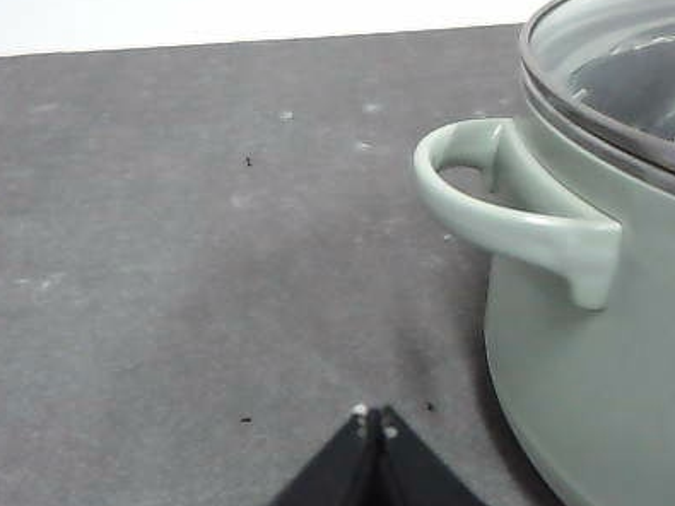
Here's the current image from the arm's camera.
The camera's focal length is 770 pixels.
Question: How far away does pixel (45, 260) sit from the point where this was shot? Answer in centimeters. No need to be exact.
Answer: 41 cm

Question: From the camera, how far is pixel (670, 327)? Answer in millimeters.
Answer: 180 mm

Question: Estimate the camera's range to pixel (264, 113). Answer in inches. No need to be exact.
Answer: 23 in

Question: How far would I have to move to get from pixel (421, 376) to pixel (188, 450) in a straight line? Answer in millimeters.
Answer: 96 mm

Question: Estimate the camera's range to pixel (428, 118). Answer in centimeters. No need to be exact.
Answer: 54 cm

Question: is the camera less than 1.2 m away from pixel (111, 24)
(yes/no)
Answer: yes

